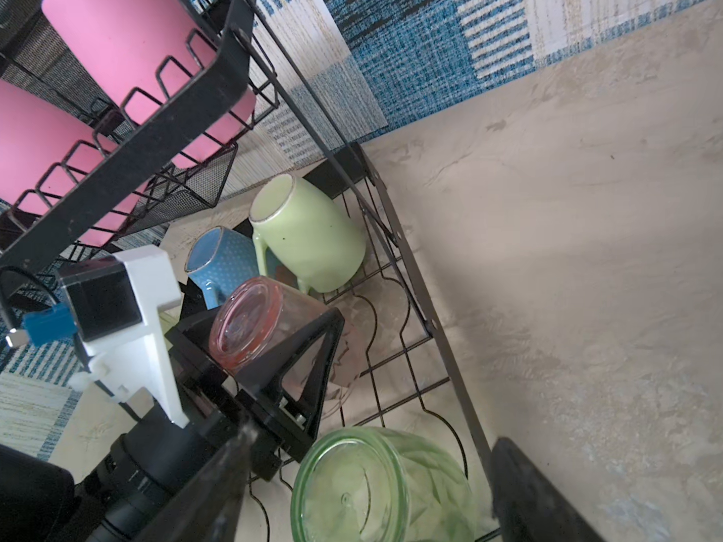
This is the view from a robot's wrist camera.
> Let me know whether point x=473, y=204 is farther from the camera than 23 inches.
No
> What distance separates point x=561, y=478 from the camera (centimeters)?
Looks like 21.5 centimeters.
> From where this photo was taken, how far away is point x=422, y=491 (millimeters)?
About 171 millimeters from the camera.
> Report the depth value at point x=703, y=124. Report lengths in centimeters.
Approximately 27.4 centimeters.
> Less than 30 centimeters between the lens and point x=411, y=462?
Yes
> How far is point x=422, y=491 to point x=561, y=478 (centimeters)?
10.8 centimeters or so.
